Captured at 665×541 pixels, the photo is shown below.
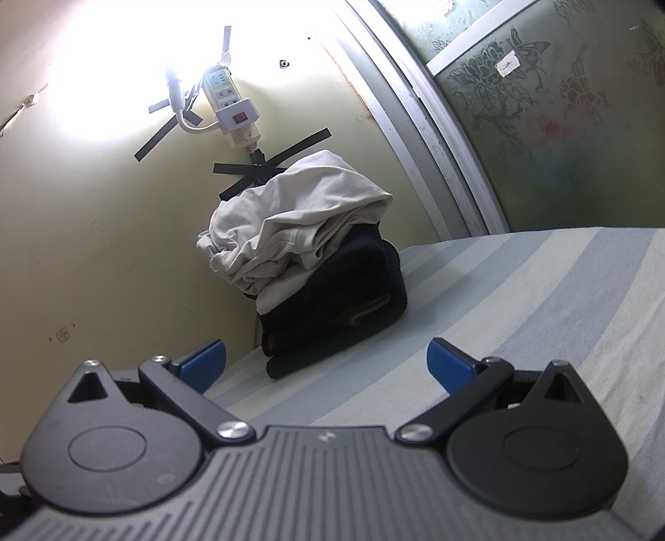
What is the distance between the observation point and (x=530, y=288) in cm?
20.3

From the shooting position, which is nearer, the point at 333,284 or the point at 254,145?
the point at 333,284

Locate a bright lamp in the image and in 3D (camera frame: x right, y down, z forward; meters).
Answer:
(112, 74), at (-0.446, -0.399, 0.431)

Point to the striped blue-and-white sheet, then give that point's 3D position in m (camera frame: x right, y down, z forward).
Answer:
(520,311), at (0.140, 0.033, 0.189)

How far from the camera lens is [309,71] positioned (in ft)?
1.765

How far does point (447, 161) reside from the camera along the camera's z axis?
51.5 cm

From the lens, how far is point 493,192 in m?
0.426

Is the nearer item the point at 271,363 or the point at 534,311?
the point at 534,311

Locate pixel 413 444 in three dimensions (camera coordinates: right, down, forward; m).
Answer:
(0.017, 0.035, 0.052)

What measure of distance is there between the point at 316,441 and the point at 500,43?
41.5cm

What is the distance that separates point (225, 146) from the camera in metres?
0.502

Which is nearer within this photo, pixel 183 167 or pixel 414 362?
pixel 414 362

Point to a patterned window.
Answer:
(560, 104)

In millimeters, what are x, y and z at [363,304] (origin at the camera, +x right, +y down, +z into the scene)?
(38, 39, 310)

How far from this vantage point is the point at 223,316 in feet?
1.672

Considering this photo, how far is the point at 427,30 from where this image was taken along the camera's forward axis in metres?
0.329

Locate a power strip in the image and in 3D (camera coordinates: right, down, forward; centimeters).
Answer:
(232, 104), at (-15.3, -26.4, 43.8)

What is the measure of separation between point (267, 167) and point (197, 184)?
12.7cm

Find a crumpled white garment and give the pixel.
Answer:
(290, 225)

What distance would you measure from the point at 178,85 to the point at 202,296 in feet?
1.203

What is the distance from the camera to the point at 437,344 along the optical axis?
11.9cm

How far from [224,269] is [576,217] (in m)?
0.453
